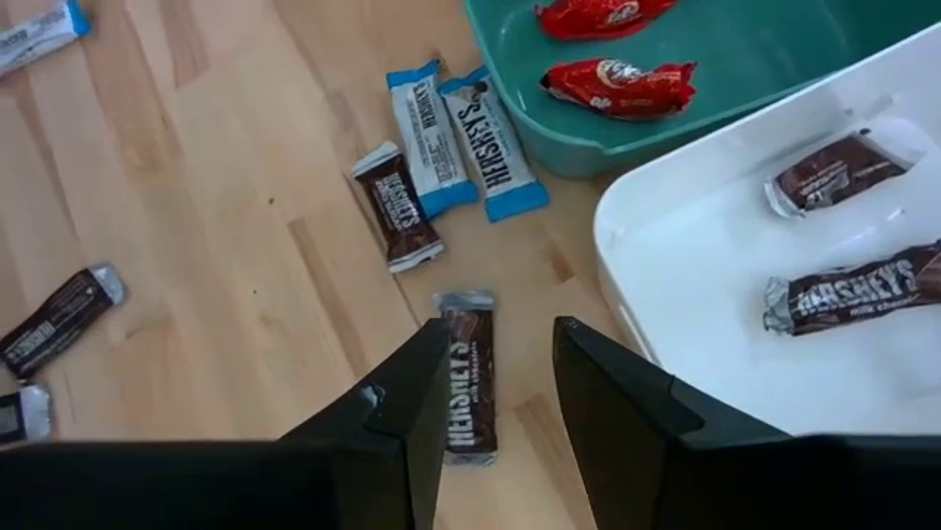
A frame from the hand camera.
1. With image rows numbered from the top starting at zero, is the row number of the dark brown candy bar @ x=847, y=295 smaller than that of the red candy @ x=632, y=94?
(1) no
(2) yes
1
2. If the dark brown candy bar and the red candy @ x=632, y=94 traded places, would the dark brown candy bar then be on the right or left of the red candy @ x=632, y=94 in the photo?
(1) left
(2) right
1
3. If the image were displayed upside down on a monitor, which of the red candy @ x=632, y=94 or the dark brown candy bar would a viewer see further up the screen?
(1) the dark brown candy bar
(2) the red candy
1
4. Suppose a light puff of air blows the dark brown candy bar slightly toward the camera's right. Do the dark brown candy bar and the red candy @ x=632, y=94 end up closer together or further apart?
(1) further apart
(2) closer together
1
